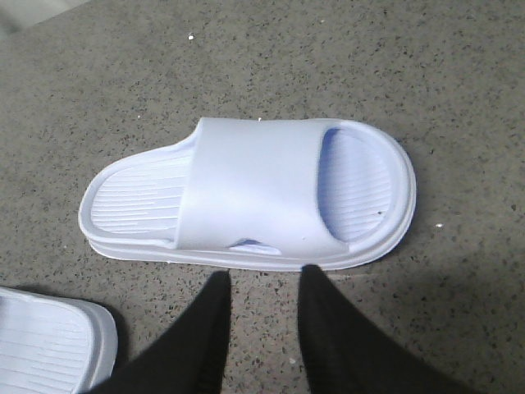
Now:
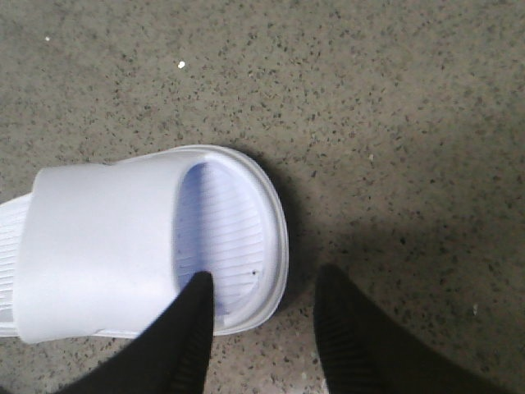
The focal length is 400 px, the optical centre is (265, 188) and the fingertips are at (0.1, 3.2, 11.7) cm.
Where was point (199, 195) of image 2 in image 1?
[328, 156]
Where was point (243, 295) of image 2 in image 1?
[365, 231]
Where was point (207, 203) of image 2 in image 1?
[335, 162]
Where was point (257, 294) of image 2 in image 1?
[382, 228]
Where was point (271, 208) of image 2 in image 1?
[403, 163]
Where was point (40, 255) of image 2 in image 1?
[205, 176]
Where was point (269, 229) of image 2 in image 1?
[401, 177]
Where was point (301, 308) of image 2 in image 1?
[412, 255]
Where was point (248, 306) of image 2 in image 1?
[373, 237]
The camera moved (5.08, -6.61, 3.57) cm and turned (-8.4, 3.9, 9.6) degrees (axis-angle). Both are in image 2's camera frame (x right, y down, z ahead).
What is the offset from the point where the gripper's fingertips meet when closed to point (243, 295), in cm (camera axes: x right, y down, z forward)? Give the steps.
In image 1: (365, 231)
Lens distortion: small
Corrected for the turn = (365, 231) rotated by (8.4, -3.9, -9.6) degrees = (337, 158)
Shift in y = 158 − 295 = -137 px
Pixels from centre = 158 − 188 = -30 px
Depth = (focal length × move down − pixels from centre × move ahead) ÷ shift = (400 × (-6.61) − (-30) × 3.57) ÷ (-137) = (-2644 − (-107.1)) ÷ (-137) = -2536.9 ÷ (-137) = 18.5 cm
Right of the camera = (x − centre x) × depth ÷ focal length = (243 − 265) × 18.5 ÷ 400 = -1.0 cm
Down from the camera = (y − centre y) × depth ÷ focal length = (295 − 188) × 18.5 ÷ 400 = 4.9 cm
From the fingertips = (right, down, depth) − fingertips = (-1.0, 4.9, 18.5) − (0.1, 3.2, 11.7) = (-1.1, 1.7, 6.8) cm
Would closing now pinch that exact spot? no
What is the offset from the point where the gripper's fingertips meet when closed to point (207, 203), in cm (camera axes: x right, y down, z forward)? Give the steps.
In image 1: (335, 162)
Lens distortion: small
Corrected for the turn = (335, 162) rotated by (8.4, -3.9, -9.6) degrees = (298, 94)
Shift in y = 94 − 203 = -109 px
Pixels from centre = 94 − 188 = -94 px
Depth = (focal length × move down − pixels from centre × move ahead) ÷ shift = (400 × (-6.61) − (-94) × 3.57) ÷ (-109) = (-2644 − (-335.58)) ÷ (-109) = -2308.42 ÷ (-109) = 21.2 cm
Right of the camera = (x − centre x) × depth ÷ focal length = (207 − 265) × 21.2 ÷ 400 = -3.1 cm
Down from the camera = (y − centre y) × depth ÷ focal length = (203 − 188) × 21.2 ÷ 400 = 0.8 cm
From the fingertips = (right, down, depth) − fingertips = (-3.1, 0.8, 21.2) − (0.1, 3.2, 11.7) = (-3.2, -2.4, 9.5) cm
Would closing now pinch that exact spot? no
